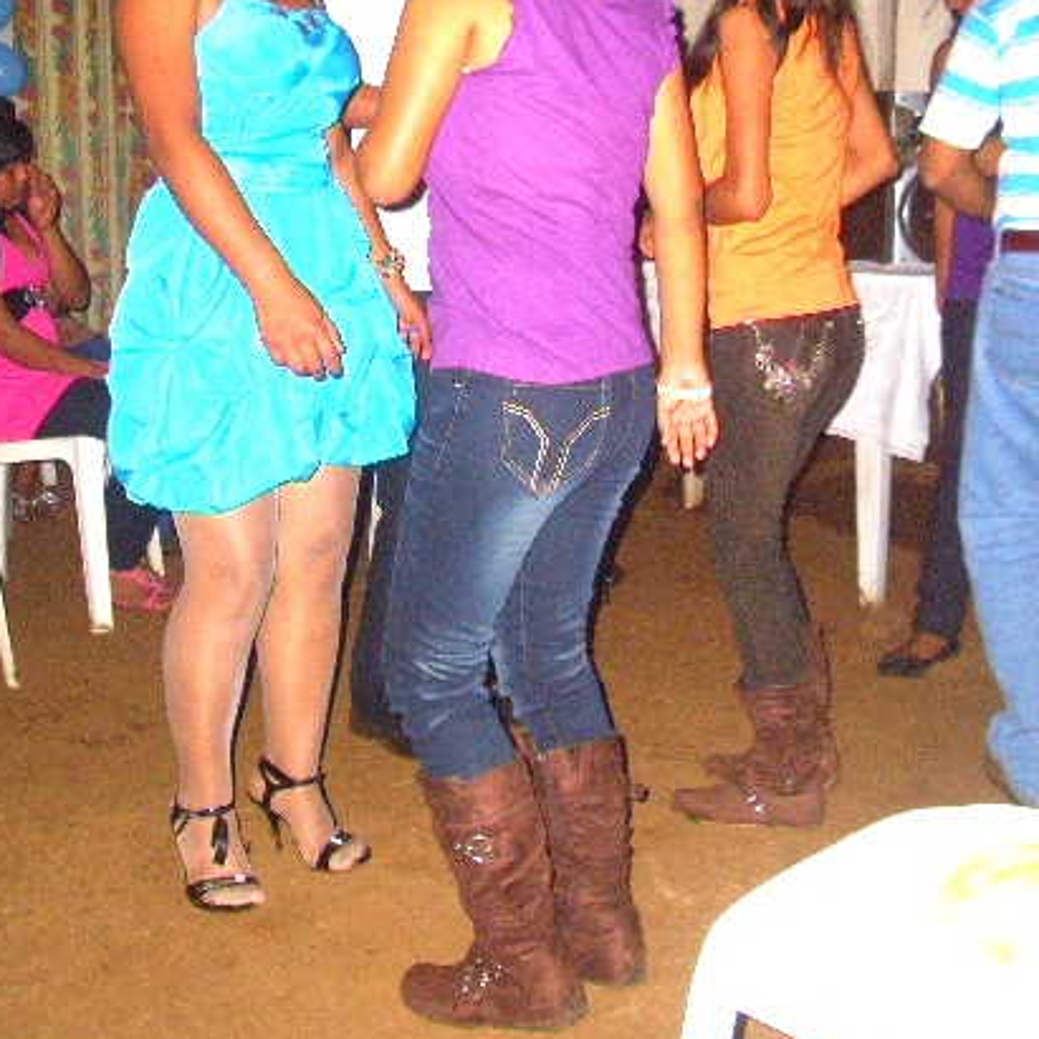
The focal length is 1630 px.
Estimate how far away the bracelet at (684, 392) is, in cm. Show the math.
Edge pixels: (657, 392), (712, 394)
True size ≈ 6.8 cm
Size in pixels = √((712 - 657)² + (394 - 392)²) = 55 px
Depth = focal length × true size / size in pixels = 1630 × 6.8 / 55 = 201.5 cm
